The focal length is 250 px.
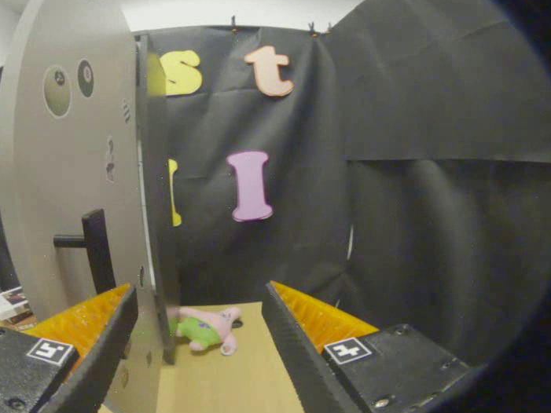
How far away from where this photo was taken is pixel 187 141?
902 millimetres

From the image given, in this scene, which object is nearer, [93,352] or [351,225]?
[93,352]

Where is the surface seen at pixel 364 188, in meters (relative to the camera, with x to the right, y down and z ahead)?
(0.381, -0.075, 1.019)

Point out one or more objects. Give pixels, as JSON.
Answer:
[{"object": "grey shoe cabinet door", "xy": [70, 162]}]

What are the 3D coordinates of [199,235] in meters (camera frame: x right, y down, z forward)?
(-0.298, 0.134, 0.971)

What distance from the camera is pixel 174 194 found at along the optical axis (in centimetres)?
92.3

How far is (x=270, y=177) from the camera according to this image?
993 millimetres

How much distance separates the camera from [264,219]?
101.7cm

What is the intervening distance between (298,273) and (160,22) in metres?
1.483

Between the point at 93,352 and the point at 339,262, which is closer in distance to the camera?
the point at 93,352

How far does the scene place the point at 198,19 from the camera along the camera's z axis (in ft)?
2.687

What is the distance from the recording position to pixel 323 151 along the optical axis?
102.3cm

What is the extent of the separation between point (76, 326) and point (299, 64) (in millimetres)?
1170

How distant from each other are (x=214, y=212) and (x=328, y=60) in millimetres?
946

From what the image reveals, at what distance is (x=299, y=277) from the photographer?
1104mm

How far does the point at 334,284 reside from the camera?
114.8 cm

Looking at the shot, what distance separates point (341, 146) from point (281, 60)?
0.492 m
